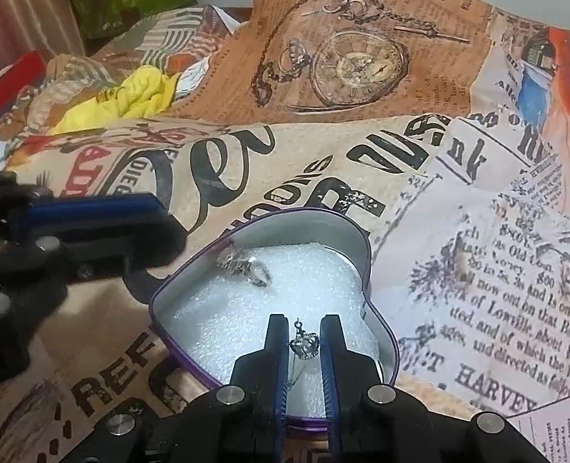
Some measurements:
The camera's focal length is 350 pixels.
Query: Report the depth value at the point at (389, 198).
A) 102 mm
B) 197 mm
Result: B) 197 mm
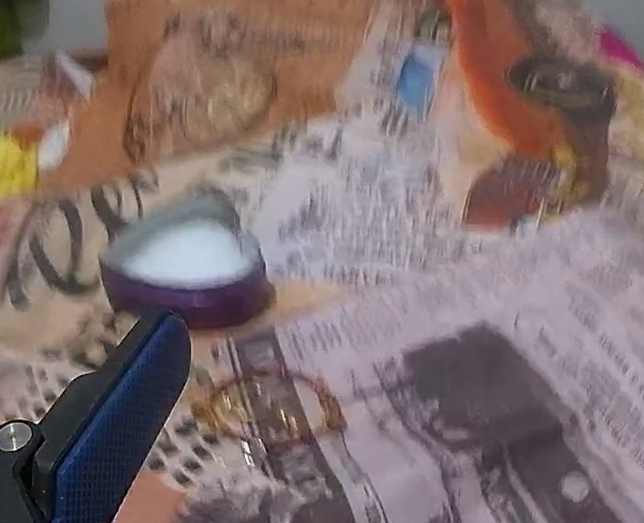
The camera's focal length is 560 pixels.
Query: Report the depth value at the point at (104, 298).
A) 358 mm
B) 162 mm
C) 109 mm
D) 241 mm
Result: A) 358 mm
